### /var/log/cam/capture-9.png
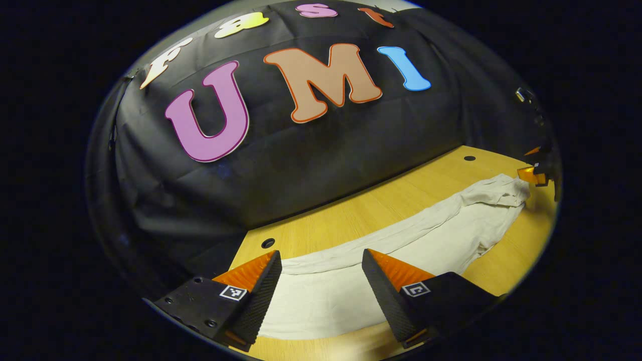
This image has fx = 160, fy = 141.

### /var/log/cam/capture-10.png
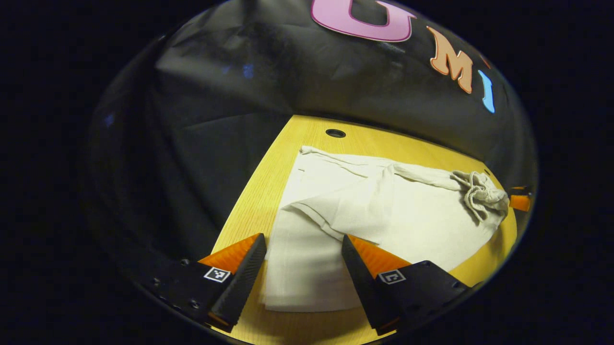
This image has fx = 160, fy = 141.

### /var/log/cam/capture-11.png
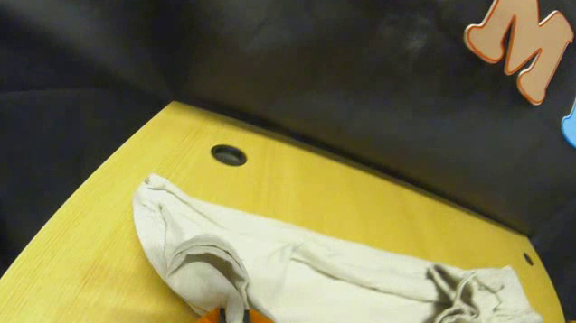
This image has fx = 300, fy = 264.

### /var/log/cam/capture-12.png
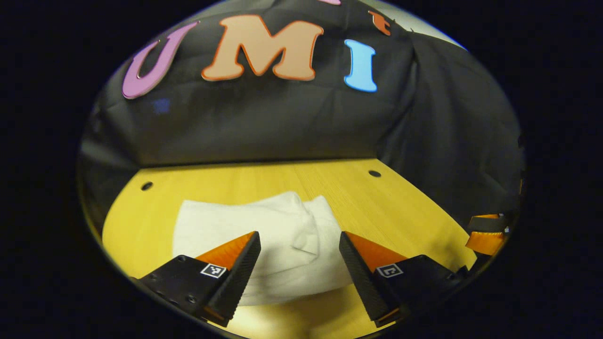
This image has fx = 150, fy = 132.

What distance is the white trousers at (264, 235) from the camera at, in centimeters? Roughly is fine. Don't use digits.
Twenty-four centimetres
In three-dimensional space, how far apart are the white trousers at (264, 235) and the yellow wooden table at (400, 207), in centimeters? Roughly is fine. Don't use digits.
Thirty-nine centimetres
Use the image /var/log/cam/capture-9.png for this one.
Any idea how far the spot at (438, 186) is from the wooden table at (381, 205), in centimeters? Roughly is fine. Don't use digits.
Twenty centimetres
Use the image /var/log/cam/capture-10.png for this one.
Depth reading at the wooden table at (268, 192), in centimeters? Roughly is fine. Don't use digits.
Twenty-three centimetres
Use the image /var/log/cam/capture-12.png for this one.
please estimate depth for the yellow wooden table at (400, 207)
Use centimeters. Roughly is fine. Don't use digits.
Thirty-seven centimetres
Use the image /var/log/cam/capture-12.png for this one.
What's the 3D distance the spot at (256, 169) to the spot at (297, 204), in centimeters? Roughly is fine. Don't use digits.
Twenty-four centimetres
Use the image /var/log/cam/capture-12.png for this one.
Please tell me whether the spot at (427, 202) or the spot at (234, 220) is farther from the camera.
The spot at (427, 202)
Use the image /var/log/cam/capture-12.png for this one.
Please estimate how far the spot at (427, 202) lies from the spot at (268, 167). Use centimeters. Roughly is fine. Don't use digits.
Sixty centimetres
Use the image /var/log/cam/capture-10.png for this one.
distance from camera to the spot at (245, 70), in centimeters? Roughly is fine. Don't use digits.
Twenty-nine centimetres
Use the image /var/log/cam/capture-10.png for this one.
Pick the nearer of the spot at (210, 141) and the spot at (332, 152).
The spot at (332, 152)
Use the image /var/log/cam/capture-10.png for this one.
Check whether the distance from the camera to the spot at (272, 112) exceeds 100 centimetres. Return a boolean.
False
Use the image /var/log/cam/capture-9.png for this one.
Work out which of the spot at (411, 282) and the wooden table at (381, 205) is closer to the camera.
The spot at (411, 282)
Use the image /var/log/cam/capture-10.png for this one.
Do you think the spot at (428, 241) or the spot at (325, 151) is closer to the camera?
The spot at (428, 241)
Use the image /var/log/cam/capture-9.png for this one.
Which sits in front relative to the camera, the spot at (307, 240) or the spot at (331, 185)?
The spot at (307, 240)
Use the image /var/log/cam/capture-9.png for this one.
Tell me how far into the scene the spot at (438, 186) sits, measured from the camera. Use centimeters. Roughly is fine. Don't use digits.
Forty centimetres
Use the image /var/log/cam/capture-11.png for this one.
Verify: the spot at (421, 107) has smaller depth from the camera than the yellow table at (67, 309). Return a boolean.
False
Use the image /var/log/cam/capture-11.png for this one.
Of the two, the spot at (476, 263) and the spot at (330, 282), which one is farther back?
The spot at (476, 263)
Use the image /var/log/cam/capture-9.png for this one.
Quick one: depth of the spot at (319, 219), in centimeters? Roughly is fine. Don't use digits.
Fifty centimetres
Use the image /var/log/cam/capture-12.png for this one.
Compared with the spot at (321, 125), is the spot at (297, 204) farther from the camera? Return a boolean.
False
